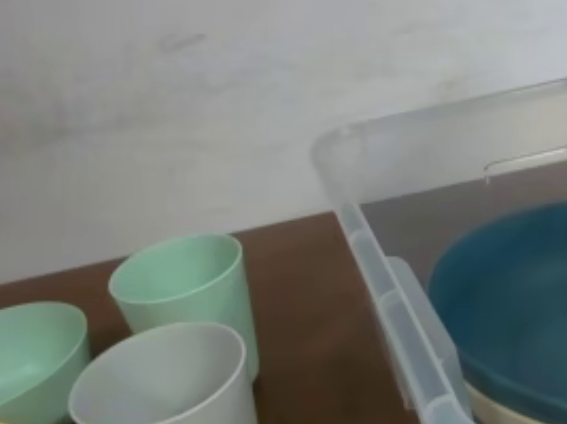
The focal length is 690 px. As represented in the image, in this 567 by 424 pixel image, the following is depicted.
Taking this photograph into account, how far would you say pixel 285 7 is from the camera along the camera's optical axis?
577mm

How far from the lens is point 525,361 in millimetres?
345

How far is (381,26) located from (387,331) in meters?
0.41

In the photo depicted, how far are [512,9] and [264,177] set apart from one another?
0.26 metres

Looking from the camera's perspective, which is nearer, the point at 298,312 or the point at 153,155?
the point at 298,312

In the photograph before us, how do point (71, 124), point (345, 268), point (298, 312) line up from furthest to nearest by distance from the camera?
point (71, 124), point (345, 268), point (298, 312)

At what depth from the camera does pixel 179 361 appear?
335mm

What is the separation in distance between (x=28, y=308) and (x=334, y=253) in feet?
0.75

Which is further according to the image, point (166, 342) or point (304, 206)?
point (304, 206)

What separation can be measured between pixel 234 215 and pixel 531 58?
0.30 m

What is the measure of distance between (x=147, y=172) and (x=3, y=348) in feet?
0.67

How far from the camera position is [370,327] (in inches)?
17.72

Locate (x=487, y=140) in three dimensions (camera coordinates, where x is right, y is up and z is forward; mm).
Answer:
(117, 41, 388)

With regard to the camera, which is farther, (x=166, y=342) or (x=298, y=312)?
(x=298, y=312)

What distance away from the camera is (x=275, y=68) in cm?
59.3

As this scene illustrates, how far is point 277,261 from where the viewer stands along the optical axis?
0.57 m

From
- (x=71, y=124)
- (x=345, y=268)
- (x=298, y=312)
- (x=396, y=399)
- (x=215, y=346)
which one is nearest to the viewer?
(x=215, y=346)

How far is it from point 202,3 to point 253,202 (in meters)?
0.17

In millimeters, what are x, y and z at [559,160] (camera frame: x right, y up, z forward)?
(164, 31, 396)

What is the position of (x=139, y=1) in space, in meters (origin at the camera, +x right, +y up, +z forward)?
(-0.109, 0.162, 0.572)

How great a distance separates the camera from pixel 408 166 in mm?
391

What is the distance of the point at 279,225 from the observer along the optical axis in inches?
24.97

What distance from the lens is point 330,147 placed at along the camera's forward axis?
0.38 meters
